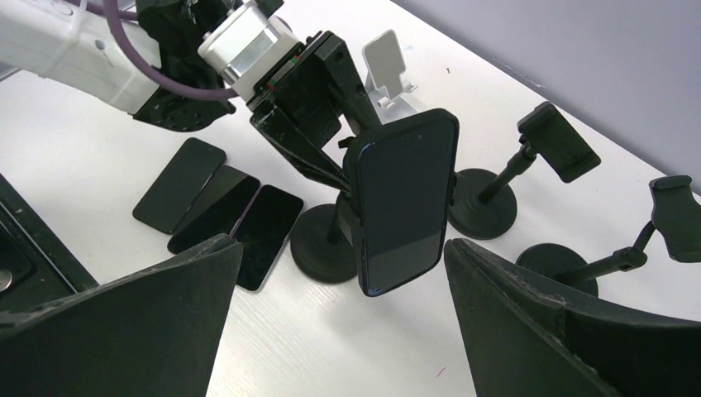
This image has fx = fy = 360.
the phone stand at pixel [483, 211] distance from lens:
517 mm
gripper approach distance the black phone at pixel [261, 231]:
199 mm
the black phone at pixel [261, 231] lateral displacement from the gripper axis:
left 118 mm
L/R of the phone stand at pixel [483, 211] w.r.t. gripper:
right
